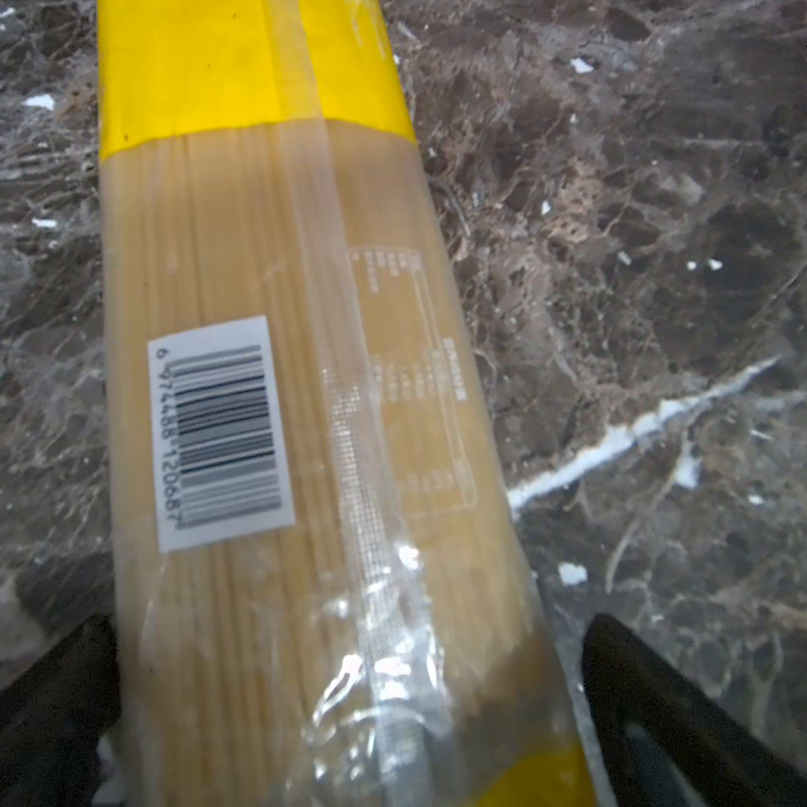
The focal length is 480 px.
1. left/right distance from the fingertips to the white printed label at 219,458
left: 0.9 inches
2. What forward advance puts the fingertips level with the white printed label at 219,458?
~0.4 inches
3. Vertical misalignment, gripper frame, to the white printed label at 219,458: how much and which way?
up: 1.4 inches
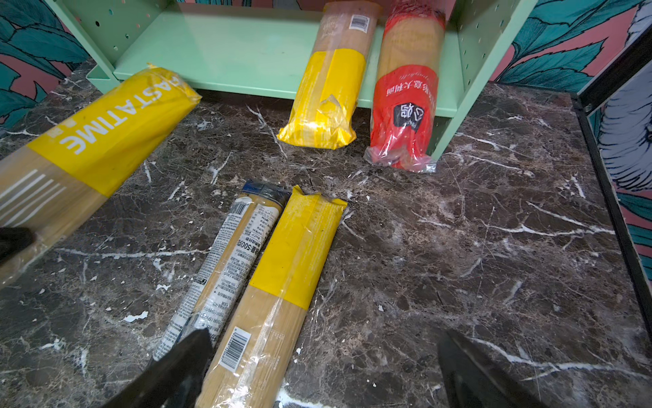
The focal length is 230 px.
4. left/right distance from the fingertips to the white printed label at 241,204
left: 4.6 inches
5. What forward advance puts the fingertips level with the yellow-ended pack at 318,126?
~7.2 inches
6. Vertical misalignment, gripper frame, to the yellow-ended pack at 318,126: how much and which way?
up: 2.1 inches
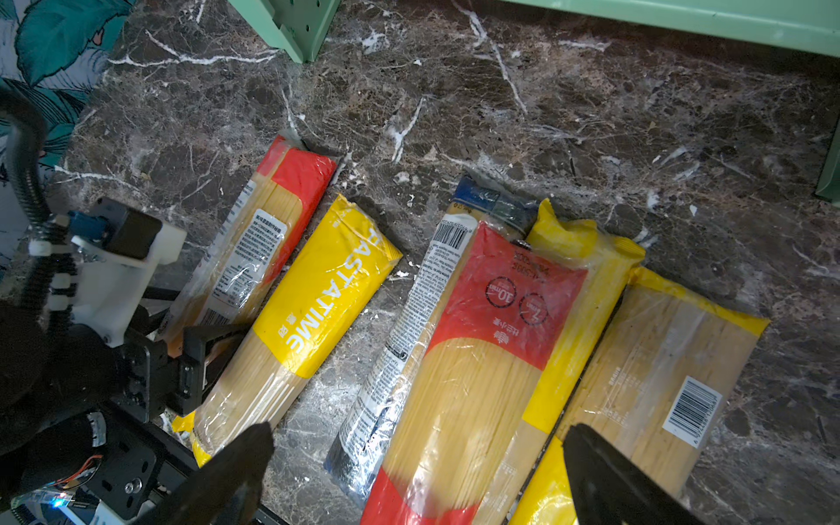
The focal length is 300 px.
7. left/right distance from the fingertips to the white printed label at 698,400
right: 7.7 inches
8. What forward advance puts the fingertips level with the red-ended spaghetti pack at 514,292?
~4.5 inches
